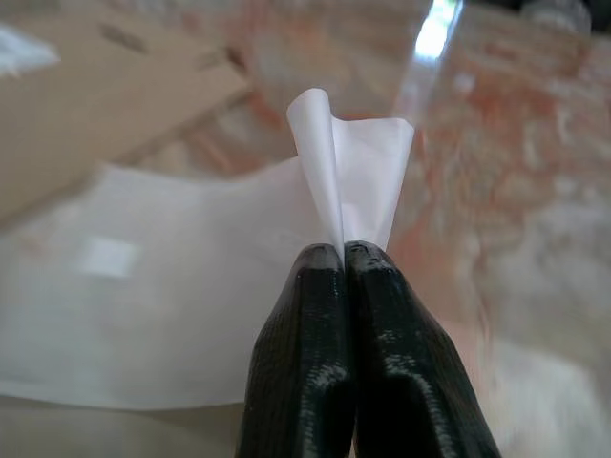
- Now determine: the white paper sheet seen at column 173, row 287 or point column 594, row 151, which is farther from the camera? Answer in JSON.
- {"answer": "point column 594, row 151"}
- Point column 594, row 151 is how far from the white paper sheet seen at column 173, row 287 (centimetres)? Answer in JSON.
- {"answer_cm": 28.6}
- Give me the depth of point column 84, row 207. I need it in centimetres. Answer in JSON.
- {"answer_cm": 14.8}
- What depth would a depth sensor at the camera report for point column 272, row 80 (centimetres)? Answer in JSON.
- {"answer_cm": 26.1}
